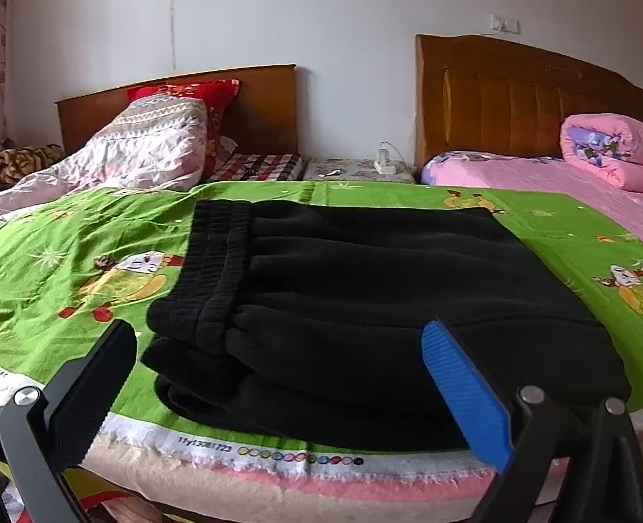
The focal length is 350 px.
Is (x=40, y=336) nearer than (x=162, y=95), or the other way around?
(x=40, y=336)

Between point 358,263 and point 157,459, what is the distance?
0.597 ft

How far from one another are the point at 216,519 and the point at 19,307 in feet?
1.048

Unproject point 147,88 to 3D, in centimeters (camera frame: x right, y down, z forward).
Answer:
(-87.3, -87.2, 145.4)

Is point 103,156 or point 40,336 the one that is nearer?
point 40,336

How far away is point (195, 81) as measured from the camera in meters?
1.537

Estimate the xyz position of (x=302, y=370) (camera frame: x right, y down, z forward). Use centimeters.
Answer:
(-0.7, 4.8, 14.9)

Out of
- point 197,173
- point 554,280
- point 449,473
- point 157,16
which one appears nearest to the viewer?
point 449,473

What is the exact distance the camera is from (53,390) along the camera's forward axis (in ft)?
0.202

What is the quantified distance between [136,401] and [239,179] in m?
1.256

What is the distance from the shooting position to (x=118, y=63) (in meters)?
1.489

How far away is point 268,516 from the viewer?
0.146 m

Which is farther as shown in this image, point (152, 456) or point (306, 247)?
point (306, 247)

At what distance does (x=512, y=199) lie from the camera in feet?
1.965

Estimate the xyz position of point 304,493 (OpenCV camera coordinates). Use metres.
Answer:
(-0.005, 0.122, 0.154)

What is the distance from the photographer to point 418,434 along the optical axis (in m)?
0.153

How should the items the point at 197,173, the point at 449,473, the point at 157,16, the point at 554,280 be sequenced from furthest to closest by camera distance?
the point at 157,16 > the point at 197,173 > the point at 554,280 > the point at 449,473

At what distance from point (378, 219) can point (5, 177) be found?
1986 mm

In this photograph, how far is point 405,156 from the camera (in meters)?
1.738

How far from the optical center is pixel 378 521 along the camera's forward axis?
0.143 metres

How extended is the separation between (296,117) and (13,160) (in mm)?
1596

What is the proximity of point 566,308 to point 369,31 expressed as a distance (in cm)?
171.1

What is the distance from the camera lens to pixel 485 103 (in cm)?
145.3
